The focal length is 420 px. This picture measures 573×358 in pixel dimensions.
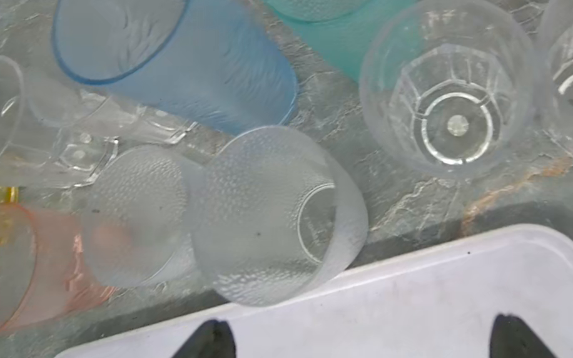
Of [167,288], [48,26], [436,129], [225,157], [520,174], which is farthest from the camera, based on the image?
[48,26]

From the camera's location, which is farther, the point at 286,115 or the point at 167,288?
the point at 167,288

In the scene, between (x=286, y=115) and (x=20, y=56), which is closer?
(x=286, y=115)

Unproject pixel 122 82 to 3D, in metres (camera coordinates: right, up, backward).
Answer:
(-0.073, 0.043, -0.204)

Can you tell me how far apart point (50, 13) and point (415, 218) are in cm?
41.9

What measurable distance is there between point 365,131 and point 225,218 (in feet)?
0.398

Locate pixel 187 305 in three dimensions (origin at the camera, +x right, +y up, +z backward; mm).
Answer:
(-65, -80, -333)

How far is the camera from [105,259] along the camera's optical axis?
0.273m

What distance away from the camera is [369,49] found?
0.675 ft

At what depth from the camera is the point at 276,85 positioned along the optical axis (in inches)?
11.17

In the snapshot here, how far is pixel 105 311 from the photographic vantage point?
0.364m

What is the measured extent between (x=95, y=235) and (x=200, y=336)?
0.205 m

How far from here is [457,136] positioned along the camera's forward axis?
10.28 inches

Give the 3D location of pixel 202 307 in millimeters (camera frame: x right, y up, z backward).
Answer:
(-54, -80, -327)

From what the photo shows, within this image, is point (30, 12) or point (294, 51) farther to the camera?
point (30, 12)

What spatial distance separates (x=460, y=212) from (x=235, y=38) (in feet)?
0.549

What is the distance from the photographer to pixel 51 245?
0.301 meters

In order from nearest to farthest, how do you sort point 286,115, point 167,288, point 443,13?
point 443,13 < point 286,115 < point 167,288

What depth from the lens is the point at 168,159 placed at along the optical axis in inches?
10.34

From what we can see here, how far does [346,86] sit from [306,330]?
155 millimetres

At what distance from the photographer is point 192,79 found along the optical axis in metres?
0.221

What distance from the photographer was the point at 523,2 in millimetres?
254

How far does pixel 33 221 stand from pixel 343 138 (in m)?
0.199
